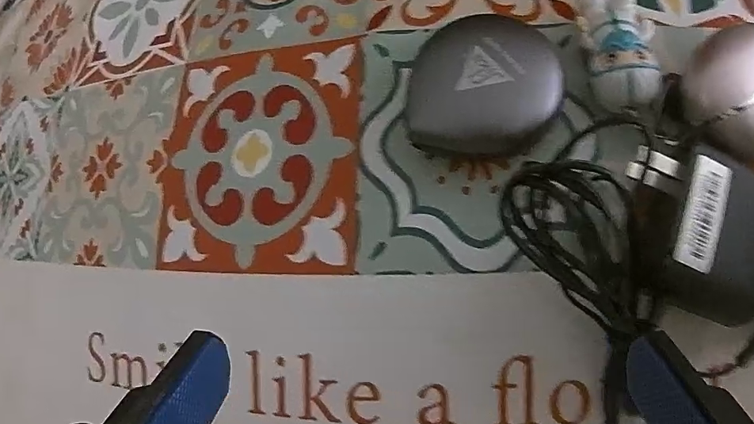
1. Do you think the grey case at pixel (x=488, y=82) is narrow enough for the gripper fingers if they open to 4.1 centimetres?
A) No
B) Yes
A) No
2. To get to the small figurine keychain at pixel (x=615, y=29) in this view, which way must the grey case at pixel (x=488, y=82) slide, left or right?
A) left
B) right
B) right
